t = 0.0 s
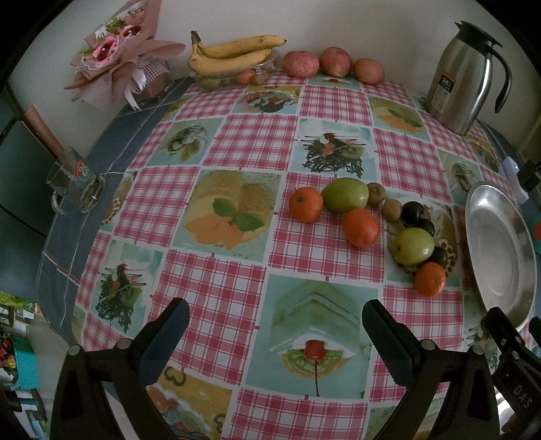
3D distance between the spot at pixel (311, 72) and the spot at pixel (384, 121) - 8 inches.
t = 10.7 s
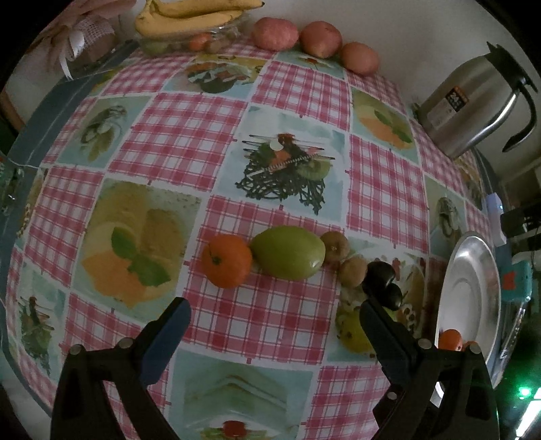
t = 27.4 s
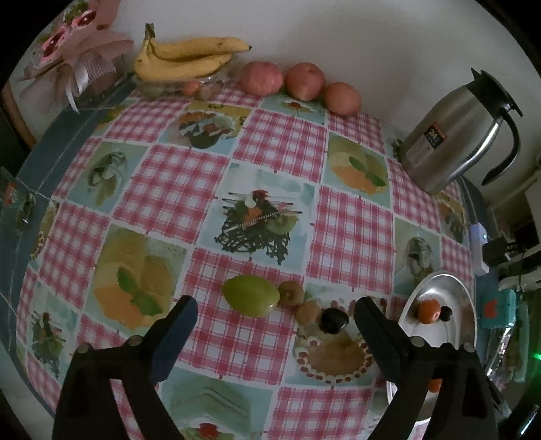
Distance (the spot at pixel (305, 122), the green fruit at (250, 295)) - 11 inches.
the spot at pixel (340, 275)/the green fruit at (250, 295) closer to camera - The green fruit at (250, 295).
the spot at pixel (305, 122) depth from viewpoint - 12 inches.
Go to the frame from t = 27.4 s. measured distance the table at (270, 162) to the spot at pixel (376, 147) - 8 inches.
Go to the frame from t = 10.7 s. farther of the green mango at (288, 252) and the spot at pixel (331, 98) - The spot at pixel (331, 98).
